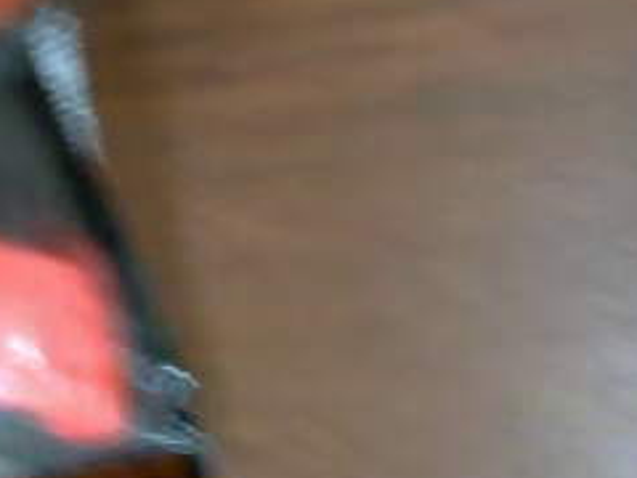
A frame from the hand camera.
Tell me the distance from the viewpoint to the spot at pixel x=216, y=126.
The camera is 13.9 cm from the spot at pixel x=216, y=126.
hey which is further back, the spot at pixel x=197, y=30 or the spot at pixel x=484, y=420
I'd go with the spot at pixel x=484, y=420.
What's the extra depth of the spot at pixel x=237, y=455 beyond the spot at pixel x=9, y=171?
Close to 5.1 cm.
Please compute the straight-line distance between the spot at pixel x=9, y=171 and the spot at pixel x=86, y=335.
Straight line: 3.1 cm.
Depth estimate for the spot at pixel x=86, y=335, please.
Roughly 13.5 cm.
